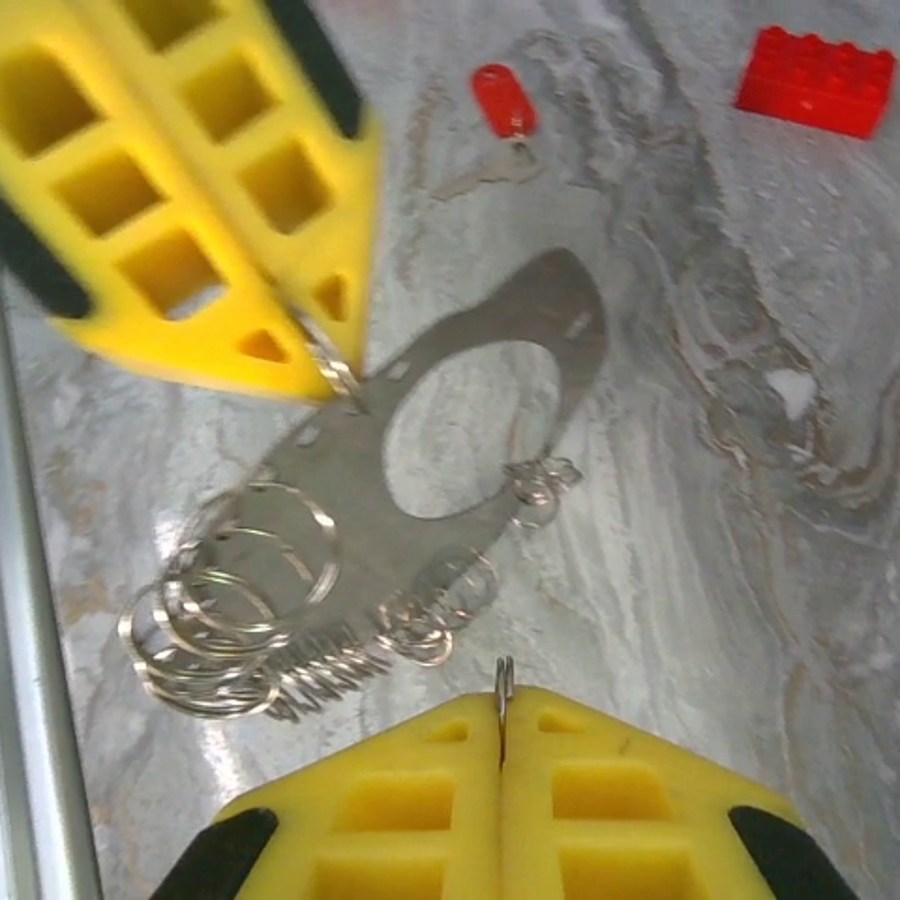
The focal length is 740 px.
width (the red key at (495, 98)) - 2.1 centimetres
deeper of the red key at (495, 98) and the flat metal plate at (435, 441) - the red key
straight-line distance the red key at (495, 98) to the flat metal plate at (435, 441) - 17.7 centimetres
